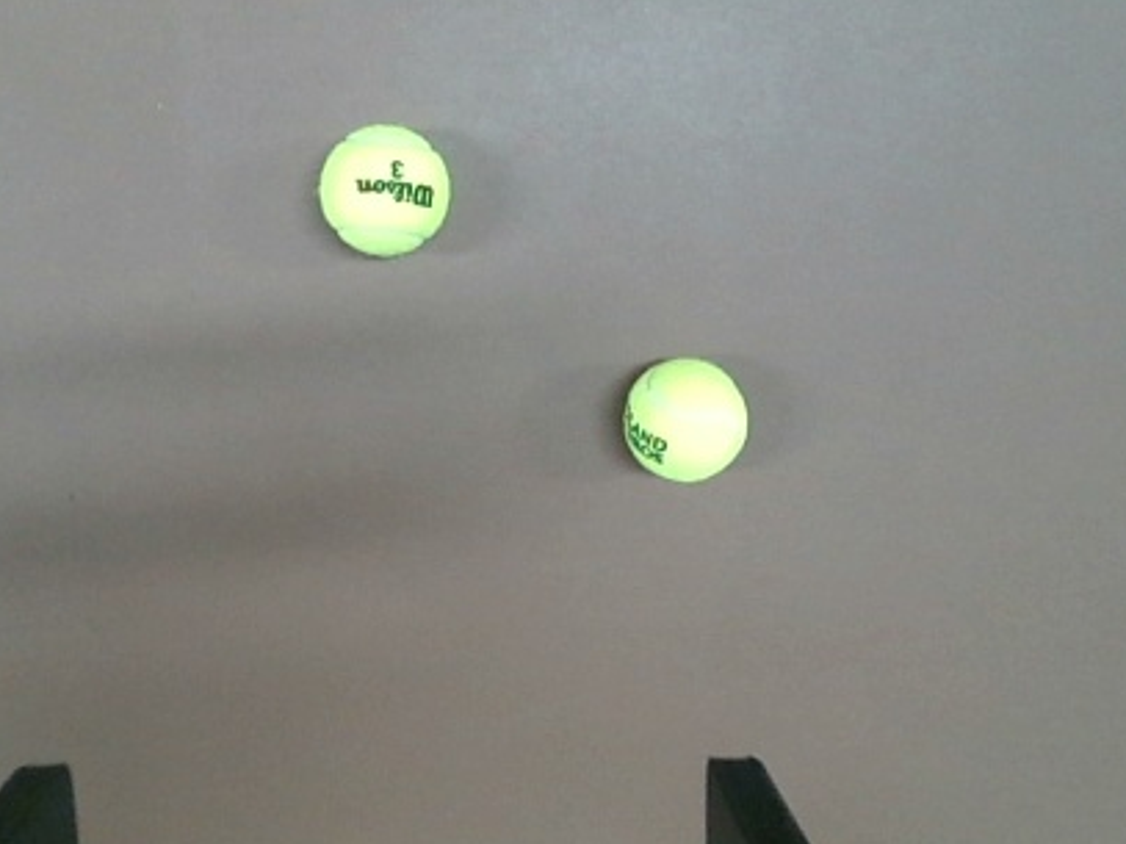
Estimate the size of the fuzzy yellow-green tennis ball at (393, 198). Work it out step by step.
True size ≈ 6.6 cm
Opposite edges: (339, 144), (431, 236)
Apparent size = √((431 − 339)² + (236 − 144)²) = 130 px
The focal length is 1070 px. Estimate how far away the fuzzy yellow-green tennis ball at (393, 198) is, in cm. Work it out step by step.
Distance from the camera = focal length × true size ÷ apparent size = 1070 × 6.6 ÷ 130 = 54.3 cm
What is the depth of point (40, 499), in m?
0.644
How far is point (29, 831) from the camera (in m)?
0.133
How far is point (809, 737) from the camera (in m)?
0.672
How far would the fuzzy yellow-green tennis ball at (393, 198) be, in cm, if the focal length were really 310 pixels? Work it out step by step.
Distance from the camera = focal length × true size ÷ apparent size = 310 × 6.6 ÷ 130 = 15.7 cm
